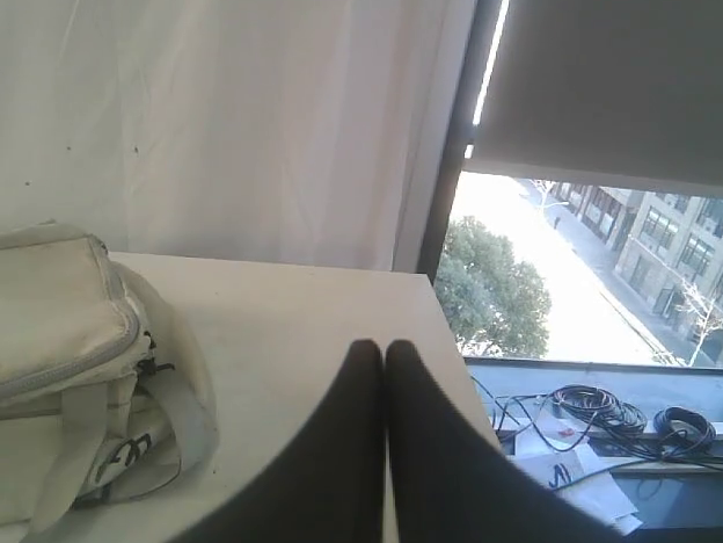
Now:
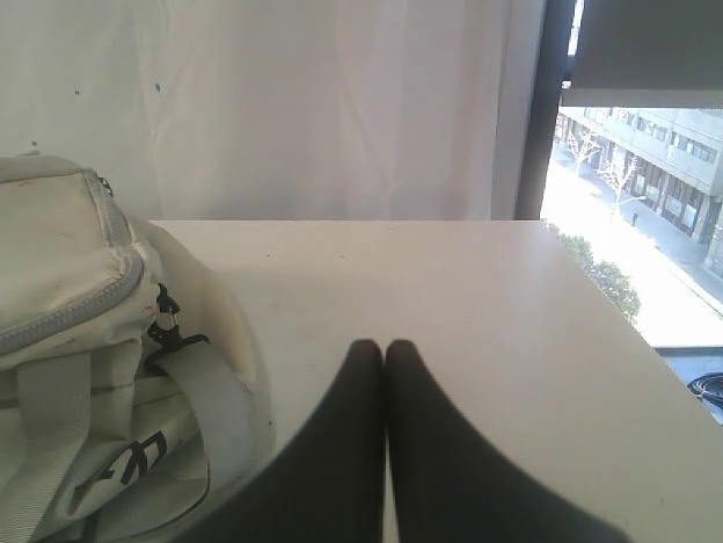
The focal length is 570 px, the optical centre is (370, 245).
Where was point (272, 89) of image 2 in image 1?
[229, 159]
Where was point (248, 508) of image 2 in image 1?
on the gripper
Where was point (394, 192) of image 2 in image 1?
[319, 240]
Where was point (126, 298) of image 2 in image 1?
[130, 346]
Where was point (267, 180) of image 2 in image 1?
[218, 225]
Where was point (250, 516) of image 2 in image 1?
on the gripper
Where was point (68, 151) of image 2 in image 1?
[56, 192]
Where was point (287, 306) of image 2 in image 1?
[230, 339]
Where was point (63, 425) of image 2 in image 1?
[89, 428]
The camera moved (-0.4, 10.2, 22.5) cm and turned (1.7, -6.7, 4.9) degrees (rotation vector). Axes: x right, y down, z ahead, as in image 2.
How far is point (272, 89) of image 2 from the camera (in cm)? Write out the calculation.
In image 1: (229, 159)
Lens distortion: small
Corrected for the turn = (229, 159) rotated by (-1.7, 6.7, -4.9) degrees = (292, 187)
Parallax in y = 187 - 89 = 98 px
Pixels from centre = 187 - 245 = -58 px
Depth = (focal length * move down - pixels from centre * move ahead) / parallax = (570 * 10.2 - (-58) * 22.5) / 98 = (5814 - (-1305)) / 98 = 7119 / 98 = 72.6 cm
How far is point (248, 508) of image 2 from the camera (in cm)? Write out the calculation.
In image 1: it moves with the camera, so can't triangulate
Estimated depth: about 6.5 cm
